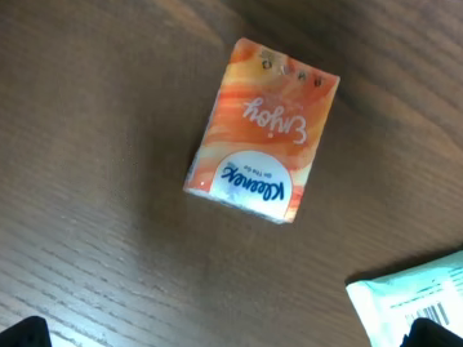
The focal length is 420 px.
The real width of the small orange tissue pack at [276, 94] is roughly 5.1 centimeters.
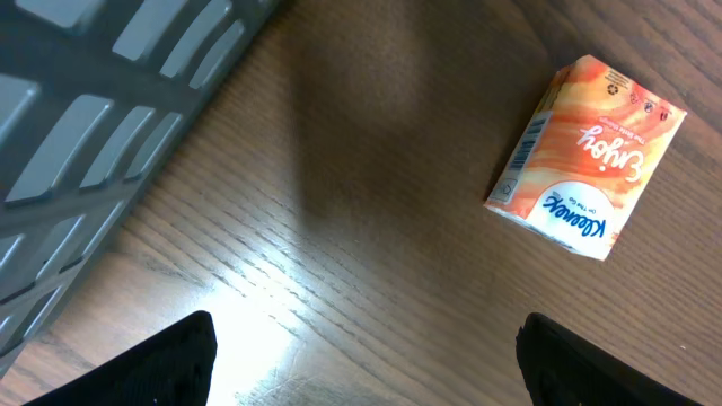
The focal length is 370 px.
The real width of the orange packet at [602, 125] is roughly 5.5 centimeters.
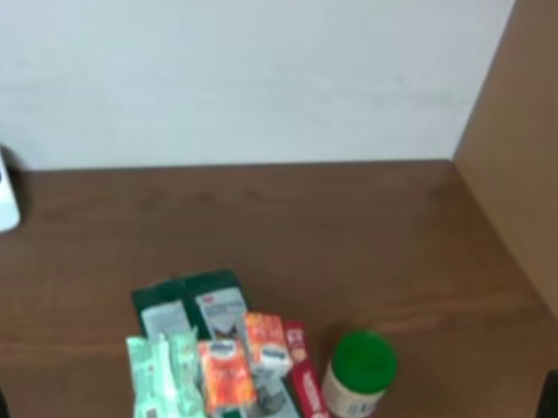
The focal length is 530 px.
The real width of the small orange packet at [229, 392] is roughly 5.0 centimeters.
